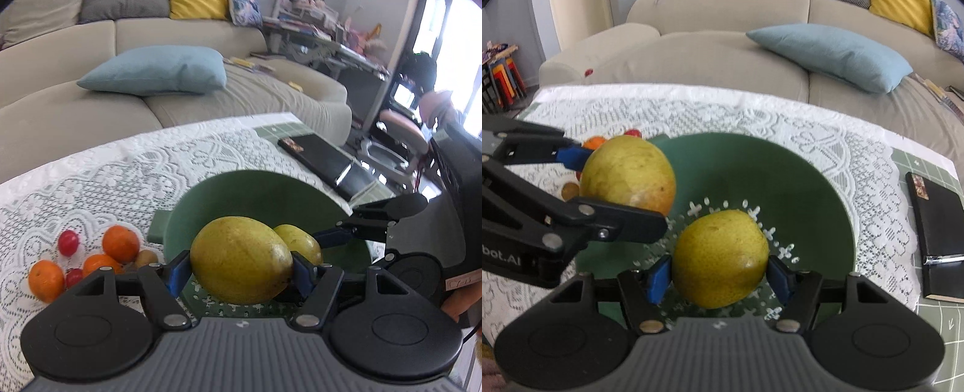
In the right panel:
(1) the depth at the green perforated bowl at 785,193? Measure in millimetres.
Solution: It's about 208 mm away.
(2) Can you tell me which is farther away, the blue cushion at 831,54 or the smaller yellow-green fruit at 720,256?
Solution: I'd go with the blue cushion.
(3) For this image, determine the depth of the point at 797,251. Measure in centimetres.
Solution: Approximately 21 cm.
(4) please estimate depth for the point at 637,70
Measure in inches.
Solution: 22 in.
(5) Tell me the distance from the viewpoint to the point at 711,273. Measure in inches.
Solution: I'd estimate 5 in.
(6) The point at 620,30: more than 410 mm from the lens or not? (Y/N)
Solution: Y
